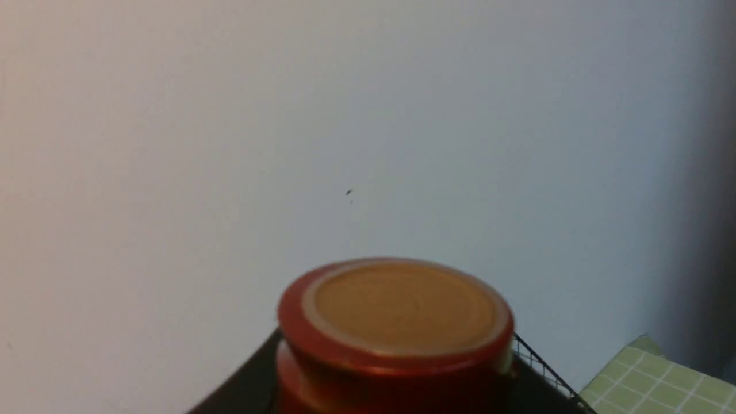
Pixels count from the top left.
Operator: In this photo, does the spot at (241, 168) lie less than 20 cm from the point the shot was taken from?
Robot: no
Operator: What's the distance between the spot at (138, 194) and the spot at (660, 107)?
Robot: 69.6 cm
Operator: which one is more distant the spot at (465, 145) or the spot at (138, 194)
Robot: the spot at (465, 145)
